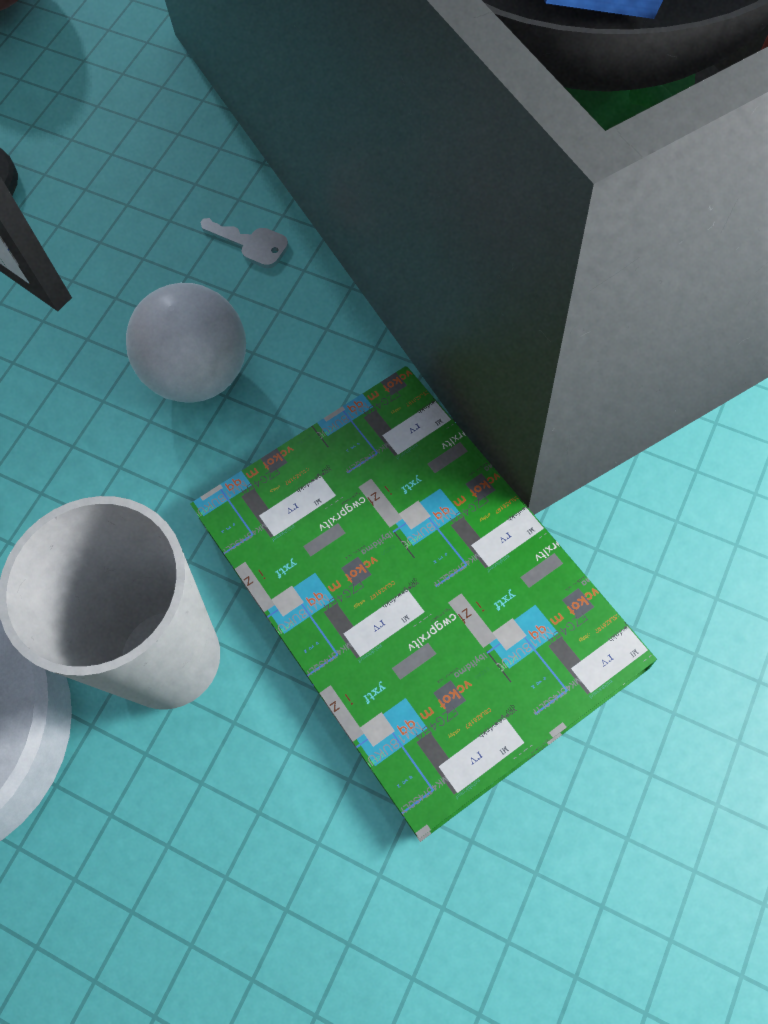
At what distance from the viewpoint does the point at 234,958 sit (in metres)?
0.38

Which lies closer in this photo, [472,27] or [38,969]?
[472,27]

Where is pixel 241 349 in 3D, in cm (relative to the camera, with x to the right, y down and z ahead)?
(-6.8, -7.7, 45.5)

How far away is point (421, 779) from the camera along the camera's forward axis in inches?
15.12

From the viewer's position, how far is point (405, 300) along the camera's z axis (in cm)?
44.0

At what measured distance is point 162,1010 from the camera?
14.67 inches

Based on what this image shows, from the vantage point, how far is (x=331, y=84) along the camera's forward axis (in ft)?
1.25

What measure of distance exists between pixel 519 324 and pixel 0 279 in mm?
321

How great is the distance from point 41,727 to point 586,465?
257 mm

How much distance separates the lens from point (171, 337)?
433 millimetres

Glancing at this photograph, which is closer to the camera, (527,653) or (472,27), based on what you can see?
(472,27)

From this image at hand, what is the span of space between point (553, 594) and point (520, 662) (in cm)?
3.4

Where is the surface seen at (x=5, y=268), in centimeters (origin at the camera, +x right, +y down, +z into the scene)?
(-14.7, -9.4, 37.1)

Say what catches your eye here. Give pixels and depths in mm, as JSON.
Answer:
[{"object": "key", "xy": [253, 243], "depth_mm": 515}, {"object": "cup", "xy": [110, 603], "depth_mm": 405}]

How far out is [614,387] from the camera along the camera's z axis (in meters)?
0.37

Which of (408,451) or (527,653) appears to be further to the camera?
(408,451)

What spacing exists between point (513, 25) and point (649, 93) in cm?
10.3

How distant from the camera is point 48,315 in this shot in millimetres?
508
